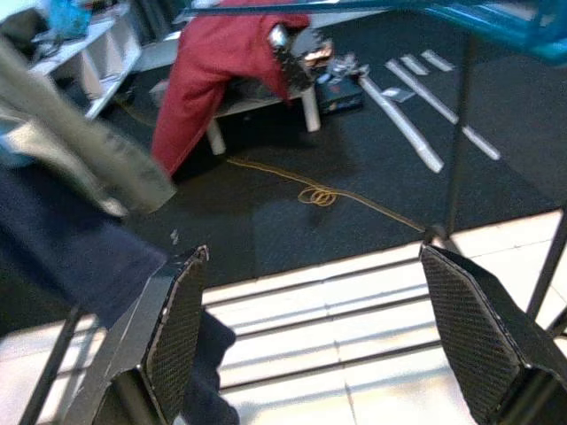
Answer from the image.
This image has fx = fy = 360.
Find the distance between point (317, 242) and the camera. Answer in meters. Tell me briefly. Point (317, 242) has a depth from the camera of 1.10 m.
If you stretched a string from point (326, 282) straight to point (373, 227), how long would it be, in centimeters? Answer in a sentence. The vector from point (326, 282) to point (373, 227) has a length of 24 cm.
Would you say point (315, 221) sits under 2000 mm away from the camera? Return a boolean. True
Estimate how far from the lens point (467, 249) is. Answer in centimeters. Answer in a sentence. The estimated depth of point (467, 249) from the camera is 97 cm.
